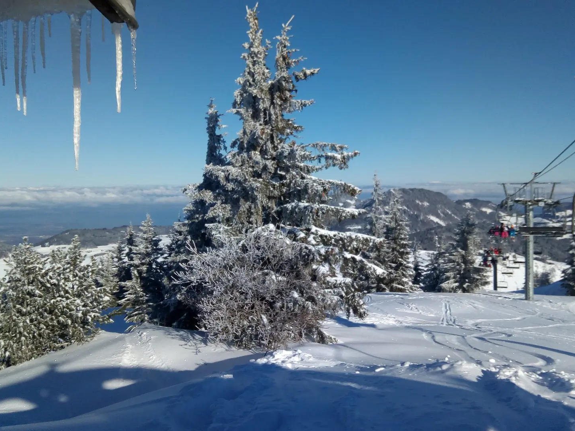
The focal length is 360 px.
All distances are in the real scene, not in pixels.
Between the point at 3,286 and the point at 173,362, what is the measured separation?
823 cm

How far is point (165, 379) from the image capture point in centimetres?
1052

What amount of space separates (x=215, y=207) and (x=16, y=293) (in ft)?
26.9

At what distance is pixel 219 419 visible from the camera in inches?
212

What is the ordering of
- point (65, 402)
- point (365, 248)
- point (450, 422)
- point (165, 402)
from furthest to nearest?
point (365, 248) → point (65, 402) → point (165, 402) → point (450, 422)

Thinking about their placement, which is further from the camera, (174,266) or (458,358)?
(174,266)

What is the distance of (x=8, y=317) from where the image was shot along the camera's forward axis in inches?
539

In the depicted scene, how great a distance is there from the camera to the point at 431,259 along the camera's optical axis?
4406 centimetres

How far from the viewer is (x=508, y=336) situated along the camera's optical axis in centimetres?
1582

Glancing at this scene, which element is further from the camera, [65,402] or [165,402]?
[65,402]

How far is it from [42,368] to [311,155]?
11.8 meters

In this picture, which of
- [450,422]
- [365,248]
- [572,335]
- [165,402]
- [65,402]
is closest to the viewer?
[450,422]

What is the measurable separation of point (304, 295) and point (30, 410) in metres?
8.00

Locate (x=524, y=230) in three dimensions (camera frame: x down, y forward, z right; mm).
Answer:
(429, 10189, 6868)

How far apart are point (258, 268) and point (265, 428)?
278 inches

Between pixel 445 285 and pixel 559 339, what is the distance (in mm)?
20188

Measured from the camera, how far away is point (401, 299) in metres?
24.4

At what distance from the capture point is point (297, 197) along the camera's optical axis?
1381 cm

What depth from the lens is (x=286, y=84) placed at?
13.3 meters

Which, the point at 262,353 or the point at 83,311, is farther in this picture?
the point at 83,311

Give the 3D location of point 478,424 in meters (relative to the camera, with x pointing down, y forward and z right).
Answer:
(2.65, 4.47, 2.42)

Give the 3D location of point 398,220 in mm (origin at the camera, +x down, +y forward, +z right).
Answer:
(508, 34489, 10768)

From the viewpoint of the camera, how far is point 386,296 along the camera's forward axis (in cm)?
2623
